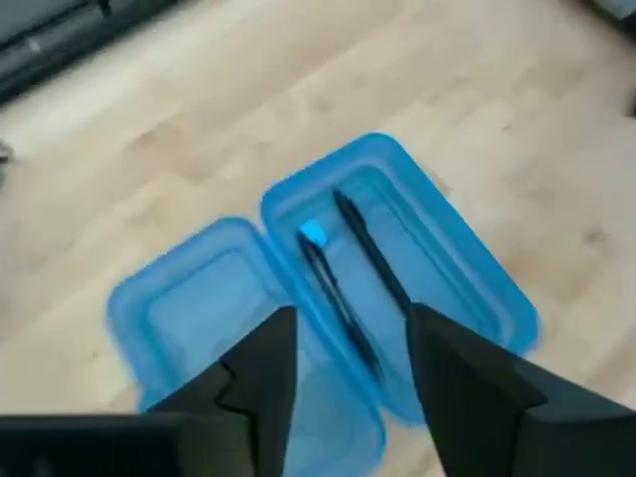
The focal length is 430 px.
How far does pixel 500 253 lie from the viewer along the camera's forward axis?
15.07 inches

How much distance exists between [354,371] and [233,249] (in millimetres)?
143

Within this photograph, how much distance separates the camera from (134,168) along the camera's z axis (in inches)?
15.72

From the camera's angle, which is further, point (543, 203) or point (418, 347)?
point (543, 203)

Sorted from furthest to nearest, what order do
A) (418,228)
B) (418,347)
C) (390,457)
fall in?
(418,228), (390,457), (418,347)

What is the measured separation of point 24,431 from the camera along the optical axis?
0.035 meters

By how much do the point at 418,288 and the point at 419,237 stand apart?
4.6cm

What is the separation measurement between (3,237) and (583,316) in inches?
20.04

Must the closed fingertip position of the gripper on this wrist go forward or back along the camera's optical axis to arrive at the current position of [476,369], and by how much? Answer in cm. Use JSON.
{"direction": "back", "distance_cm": 3.8}

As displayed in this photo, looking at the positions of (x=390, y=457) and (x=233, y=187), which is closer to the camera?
(x=390, y=457)

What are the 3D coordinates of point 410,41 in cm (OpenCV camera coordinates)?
(9.9, -21.1, 46.4)

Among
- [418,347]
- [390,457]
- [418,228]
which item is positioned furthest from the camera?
[418,228]

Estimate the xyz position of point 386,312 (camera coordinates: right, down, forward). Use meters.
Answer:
(0.057, 0.062, 0.361)

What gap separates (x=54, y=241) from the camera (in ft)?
1.220

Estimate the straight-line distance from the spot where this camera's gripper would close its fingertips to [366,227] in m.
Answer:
0.281

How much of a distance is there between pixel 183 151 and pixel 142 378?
0.207 metres

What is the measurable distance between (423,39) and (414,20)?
0.027 m

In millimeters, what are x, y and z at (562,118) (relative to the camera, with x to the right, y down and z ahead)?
(246, -121, 436)

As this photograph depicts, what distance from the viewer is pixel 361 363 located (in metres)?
0.342

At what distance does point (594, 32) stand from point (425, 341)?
1.770 ft

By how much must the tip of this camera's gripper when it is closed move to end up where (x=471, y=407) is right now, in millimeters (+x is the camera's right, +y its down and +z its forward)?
(18, 9, -36)

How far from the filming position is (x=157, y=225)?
381 millimetres

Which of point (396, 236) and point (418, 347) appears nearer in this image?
point (418, 347)

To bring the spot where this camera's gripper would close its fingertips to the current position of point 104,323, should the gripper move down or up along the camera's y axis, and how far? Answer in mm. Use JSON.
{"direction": "down", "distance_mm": 51}

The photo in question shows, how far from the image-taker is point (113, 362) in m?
0.339

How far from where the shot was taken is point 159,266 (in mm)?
364

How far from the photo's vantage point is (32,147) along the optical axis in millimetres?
402
